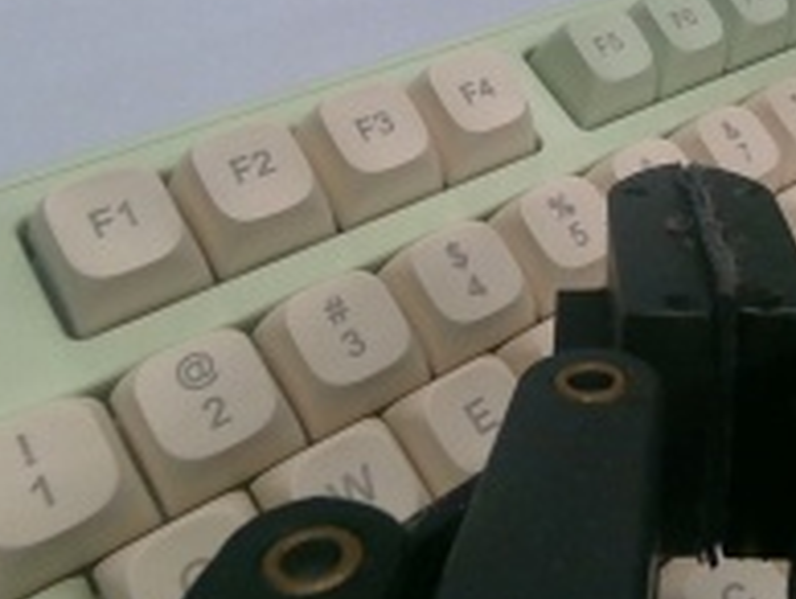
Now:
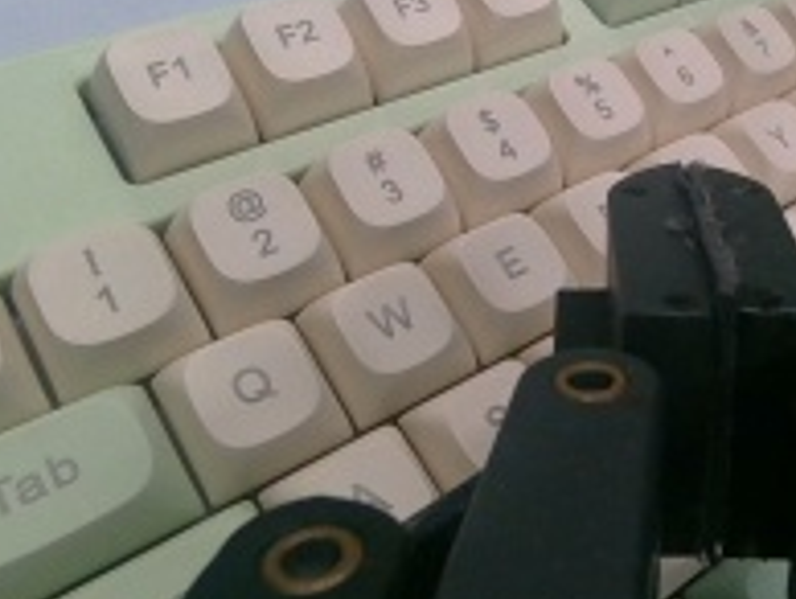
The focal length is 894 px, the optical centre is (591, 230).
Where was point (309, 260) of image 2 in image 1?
[265, 427]
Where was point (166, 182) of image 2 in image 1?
[110, 335]
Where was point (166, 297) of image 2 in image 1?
[107, 484]
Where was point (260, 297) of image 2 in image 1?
[213, 471]
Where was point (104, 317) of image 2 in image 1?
[38, 514]
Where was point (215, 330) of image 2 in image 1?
[165, 510]
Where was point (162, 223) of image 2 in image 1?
[104, 389]
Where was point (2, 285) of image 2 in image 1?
out of view
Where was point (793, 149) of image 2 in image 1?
hidden
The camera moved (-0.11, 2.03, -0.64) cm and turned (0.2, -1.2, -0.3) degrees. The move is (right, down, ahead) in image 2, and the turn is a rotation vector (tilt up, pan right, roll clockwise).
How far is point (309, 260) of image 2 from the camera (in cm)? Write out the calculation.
Same point in image 1: (265, 427)
Lens distortion: small
Without the rotation = (265, 427) rotated by (-0.2, 1.2, 0.3) degrees = (285, 427)
Disparity in y = 427 - 260 = 167 px
Pixels from centre = 427 - 230 = 197 px
Depth = (focal length · move down - pixels from centre · move ahead) / disparity = (894 · 2.03 - 197 · (-0.64)) / 167 = (1814.82 - (-126.08)) / 167 = 1940.9 / 167 = 11.6 cm
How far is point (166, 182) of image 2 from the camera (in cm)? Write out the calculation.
Same point in image 1: (110, 335)
Lens distortion: small
Without the rotation = (110, 335) rotated by (-0.2, 1.2, 0.3) degrees = (133, 335)
Disparity in y = 335 - 182 = 153 px
Pixels from centre = 335 - 230 = 105 px
Depth = (focal length · move down - pixels from centre · move ahead) / disparity = (894 · 2.03 - 105 · (-0.64)) / 153 = (1814.82 - (-67.2)) / 153 = 1882.02 / 153 = 12.3 cm
